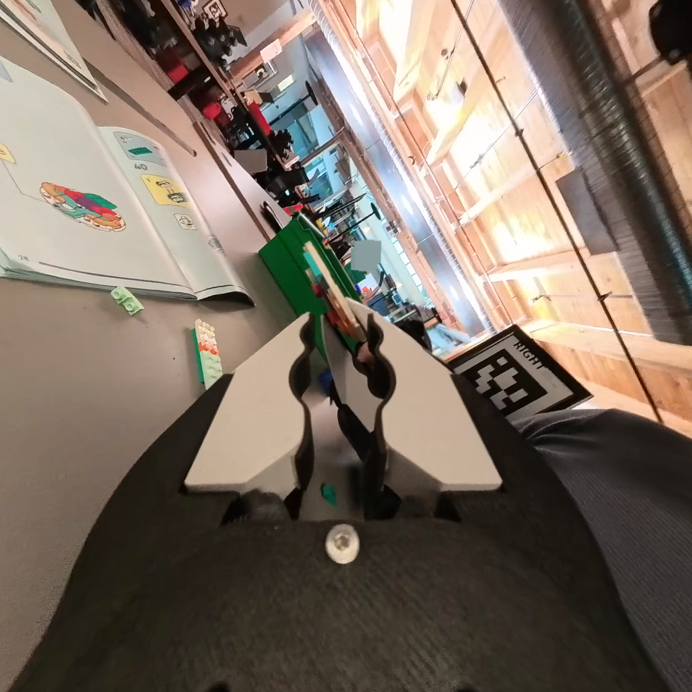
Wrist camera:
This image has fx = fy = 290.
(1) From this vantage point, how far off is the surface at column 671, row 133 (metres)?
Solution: around 2.23 m
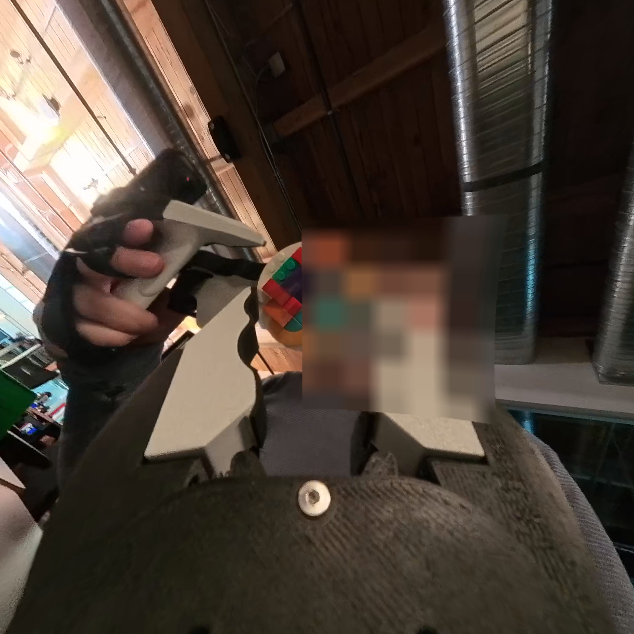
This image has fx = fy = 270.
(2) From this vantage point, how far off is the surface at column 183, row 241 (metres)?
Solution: around 0.15 m
